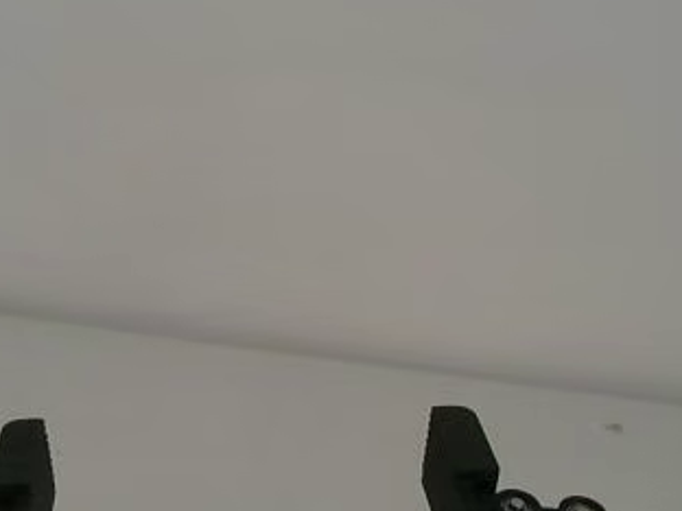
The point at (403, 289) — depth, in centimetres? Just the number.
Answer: 54.3
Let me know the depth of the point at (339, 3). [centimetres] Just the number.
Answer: 47.2
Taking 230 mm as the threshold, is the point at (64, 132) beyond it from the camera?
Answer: Yes
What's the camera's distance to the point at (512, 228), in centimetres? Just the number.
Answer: 52.1
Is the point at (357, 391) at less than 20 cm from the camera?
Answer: No
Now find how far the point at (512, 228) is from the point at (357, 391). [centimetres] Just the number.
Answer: 13.1
